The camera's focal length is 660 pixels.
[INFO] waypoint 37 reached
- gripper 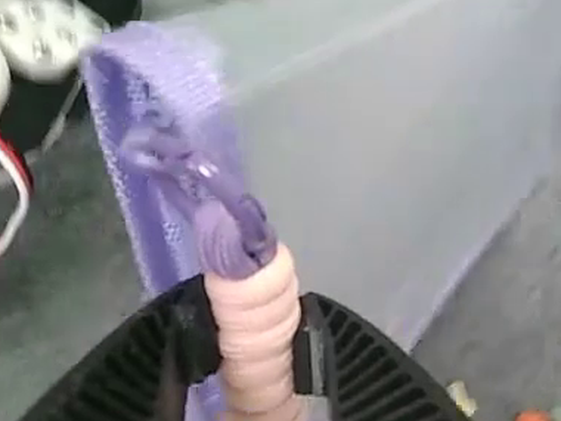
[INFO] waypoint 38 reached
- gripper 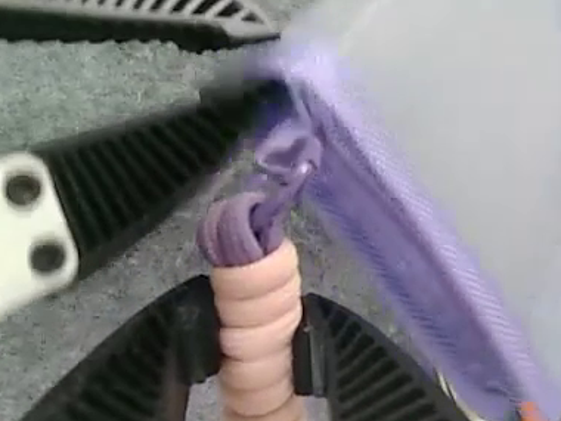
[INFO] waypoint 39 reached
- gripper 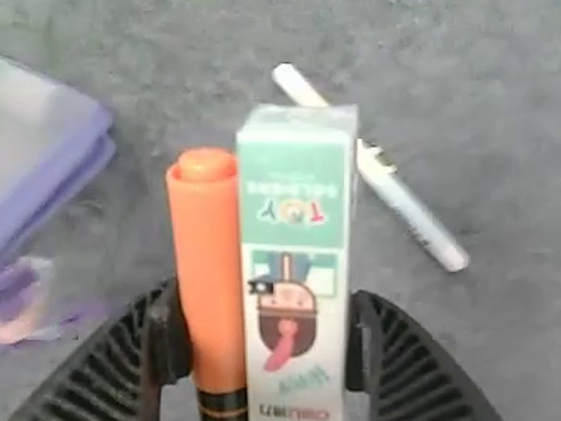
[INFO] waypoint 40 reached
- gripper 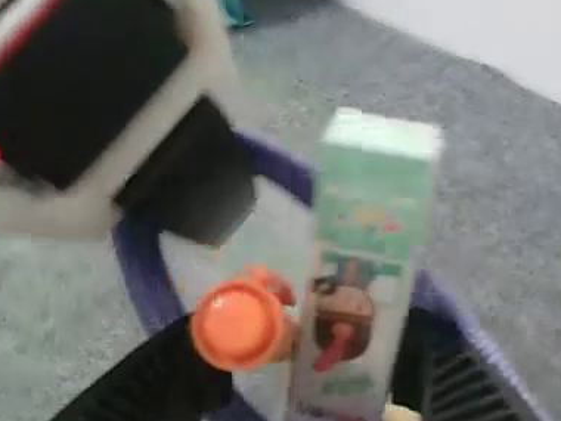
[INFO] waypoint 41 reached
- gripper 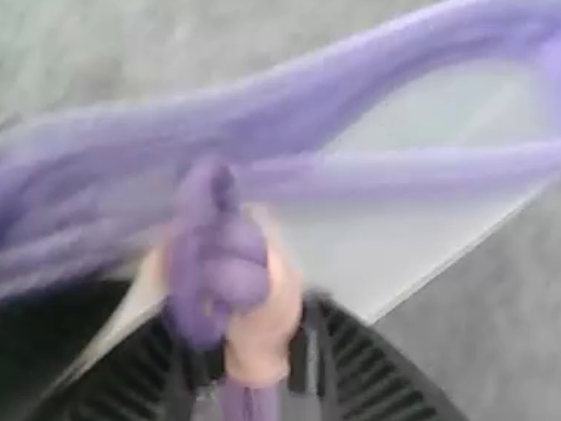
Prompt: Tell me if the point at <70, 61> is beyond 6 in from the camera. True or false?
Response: true

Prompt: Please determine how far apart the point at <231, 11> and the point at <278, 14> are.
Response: 1.0 in

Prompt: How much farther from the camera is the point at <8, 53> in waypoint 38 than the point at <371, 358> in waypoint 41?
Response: 6.1 in

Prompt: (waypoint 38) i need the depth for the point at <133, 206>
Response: 5.0 in

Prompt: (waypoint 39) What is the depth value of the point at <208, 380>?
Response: 5.0 in

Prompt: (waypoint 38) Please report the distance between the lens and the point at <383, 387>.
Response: 4.0 in

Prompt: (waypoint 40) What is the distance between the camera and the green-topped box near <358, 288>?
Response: 4.4 in

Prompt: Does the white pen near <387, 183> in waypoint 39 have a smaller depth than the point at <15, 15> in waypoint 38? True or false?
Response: false

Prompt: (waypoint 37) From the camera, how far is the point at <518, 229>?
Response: 11.6 in

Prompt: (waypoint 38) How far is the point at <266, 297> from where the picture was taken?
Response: 4.8 in

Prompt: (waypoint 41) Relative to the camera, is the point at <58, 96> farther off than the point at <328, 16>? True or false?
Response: false

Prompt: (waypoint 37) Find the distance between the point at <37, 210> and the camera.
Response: 10.6 in

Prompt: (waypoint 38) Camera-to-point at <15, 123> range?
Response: 10.5 in

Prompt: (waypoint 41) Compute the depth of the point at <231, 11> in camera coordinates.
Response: 13.4 in

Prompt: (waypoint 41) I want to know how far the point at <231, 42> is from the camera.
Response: 13.3 in

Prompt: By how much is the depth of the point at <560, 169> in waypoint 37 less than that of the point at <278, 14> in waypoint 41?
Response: 2.0 in

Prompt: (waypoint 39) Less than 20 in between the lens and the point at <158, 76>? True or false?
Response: true

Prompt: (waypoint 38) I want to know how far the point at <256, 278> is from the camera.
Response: 4.7 in

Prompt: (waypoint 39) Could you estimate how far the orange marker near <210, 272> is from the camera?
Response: 4.5 in

